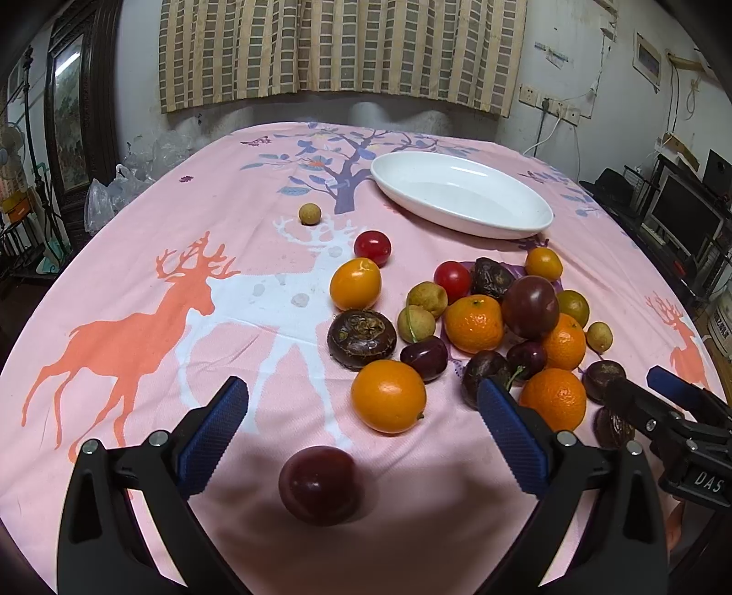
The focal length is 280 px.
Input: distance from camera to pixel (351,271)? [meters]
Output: Somewhere near 0.185 meters.
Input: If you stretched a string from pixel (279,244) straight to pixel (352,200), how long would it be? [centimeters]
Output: Looks like 11.8 centimeters.
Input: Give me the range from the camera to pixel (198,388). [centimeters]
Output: Depth: 14.4 centimeters.
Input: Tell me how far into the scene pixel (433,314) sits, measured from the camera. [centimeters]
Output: The camera is 19.0 centimeters from pixel (433,314).
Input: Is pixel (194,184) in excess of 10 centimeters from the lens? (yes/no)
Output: Yes
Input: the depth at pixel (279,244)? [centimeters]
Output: It's roughly 25.4 centimeters from the lens.
